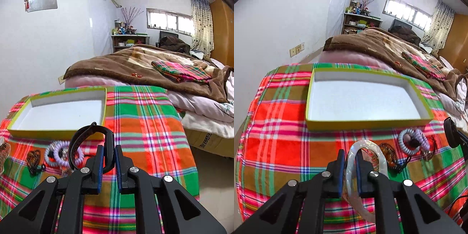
### Depth of the point at (43, 159) from the viewer?
Seen from the camera, the point at (43, 159) lies at a depth of 17.4 centimetres.

### how far away is the box at (55, 132) from the camera in this shot
From the viewpoint of this photo, the box at (55, 132) is 19.4 centimetres away.

### Can you tell if the black wristband at (89, 133) is closer to the camera than the brown blanket at (126, 72)?
yes

### Compute the depth of the point at (86, 190) in camera coordinates.
The camera sees the point at (86, 190) at a depth of 5.8 centimetres.

### distance from camera to the point at (141, 110)?
Measured from the camera, the point at (141, 110) is 27.2 centimetres away.

